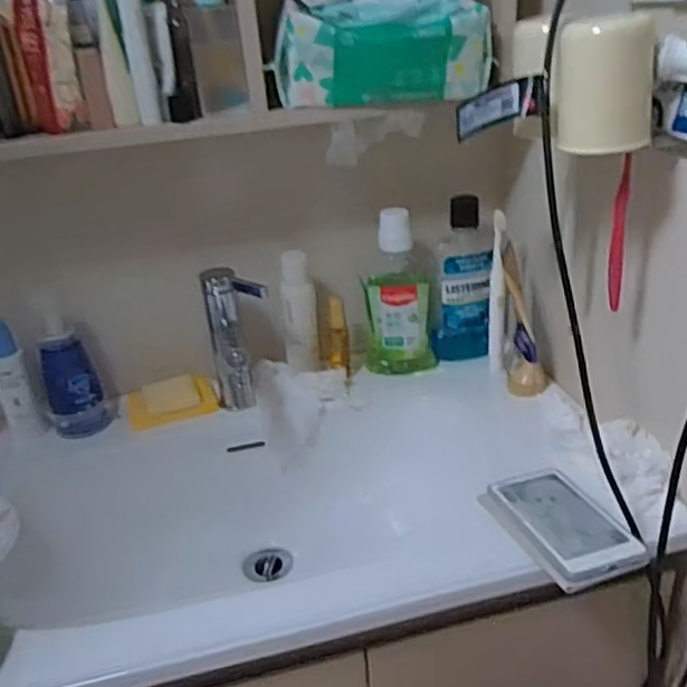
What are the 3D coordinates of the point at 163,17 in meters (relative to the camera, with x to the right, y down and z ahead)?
(-0.178, -0.321, 0.702)

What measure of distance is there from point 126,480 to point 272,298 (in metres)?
0.293

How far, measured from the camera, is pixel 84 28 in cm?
69.4

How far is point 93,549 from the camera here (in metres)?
0.787

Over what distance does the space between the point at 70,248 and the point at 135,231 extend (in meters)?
0.087

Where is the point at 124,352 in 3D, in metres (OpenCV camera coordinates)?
(-0.295, 0.013, 0.945)

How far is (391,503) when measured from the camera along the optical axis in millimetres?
880

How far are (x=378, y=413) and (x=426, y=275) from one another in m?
0.195

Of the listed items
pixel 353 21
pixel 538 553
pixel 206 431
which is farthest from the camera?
pixel 206 431

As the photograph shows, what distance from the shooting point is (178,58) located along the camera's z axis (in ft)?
2.340

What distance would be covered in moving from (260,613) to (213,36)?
60.4 cm

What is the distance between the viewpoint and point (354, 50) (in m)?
0.696

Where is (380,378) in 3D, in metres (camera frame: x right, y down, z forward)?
(0.050, 0.048, 0.963)

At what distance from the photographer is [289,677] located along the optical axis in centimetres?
111.3

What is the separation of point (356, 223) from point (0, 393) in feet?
1.584

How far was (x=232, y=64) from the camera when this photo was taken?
73.1 cm

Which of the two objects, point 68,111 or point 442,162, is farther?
point 442,162

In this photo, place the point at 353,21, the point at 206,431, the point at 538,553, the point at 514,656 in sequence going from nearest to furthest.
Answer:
the point at 538,553
the point at 353,21
the point at 514,656
the point at 206,431

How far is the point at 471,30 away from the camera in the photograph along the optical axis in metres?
0.717

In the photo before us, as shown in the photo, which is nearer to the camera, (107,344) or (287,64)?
(287,64)

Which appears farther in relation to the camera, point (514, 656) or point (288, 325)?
point (288, 325)

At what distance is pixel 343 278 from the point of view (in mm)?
918

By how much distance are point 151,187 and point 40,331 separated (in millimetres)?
237
